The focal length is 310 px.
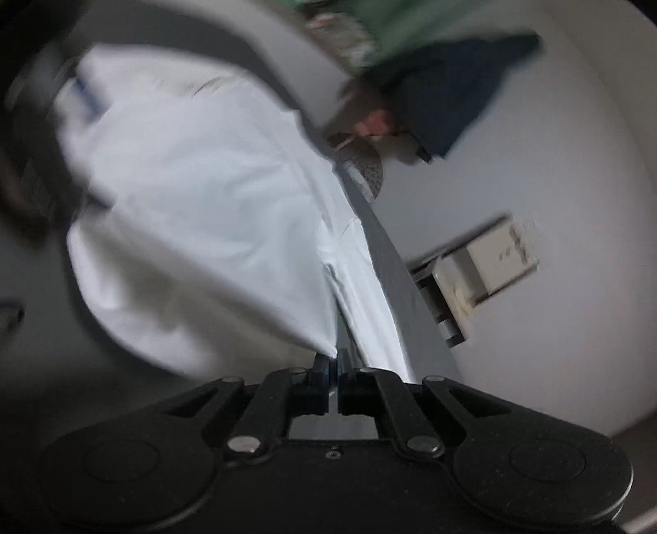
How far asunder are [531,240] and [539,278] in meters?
0.230

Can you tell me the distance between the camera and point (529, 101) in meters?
1.213

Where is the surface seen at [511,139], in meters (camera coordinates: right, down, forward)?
(0.985, -0.796, 1.347)

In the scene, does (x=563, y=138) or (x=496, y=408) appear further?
(x=563, y=138)

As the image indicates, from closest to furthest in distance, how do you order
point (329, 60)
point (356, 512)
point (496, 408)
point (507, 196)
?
point (356, 512) < point (496, 408) < point (329, 60) < point (507, 196)

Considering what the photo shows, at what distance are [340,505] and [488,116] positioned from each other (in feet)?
6.021

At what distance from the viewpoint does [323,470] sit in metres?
0.049

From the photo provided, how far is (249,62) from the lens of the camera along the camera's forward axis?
21.38 inches

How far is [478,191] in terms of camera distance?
152.4 cm

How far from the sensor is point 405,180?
5.478ft

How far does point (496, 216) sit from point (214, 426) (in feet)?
5.868

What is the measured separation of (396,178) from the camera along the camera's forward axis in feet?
5.524

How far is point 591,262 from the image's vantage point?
1330 mm

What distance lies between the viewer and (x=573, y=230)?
4.393 feet

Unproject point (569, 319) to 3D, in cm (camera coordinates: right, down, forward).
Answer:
(144.9, 22.5, 145.3)

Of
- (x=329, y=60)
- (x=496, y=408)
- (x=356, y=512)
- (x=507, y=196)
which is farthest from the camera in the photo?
(x=507, y=196)

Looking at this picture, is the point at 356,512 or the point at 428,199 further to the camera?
the point at 428,199

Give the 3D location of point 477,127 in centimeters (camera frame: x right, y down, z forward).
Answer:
(80.0, -86.4, 140.1)

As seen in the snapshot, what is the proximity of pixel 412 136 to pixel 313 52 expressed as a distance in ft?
2.740

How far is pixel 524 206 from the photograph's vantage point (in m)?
1.434

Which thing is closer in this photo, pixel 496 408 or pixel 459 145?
pixel 496 408

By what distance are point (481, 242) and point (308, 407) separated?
1.694 m

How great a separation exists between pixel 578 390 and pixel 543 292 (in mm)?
820
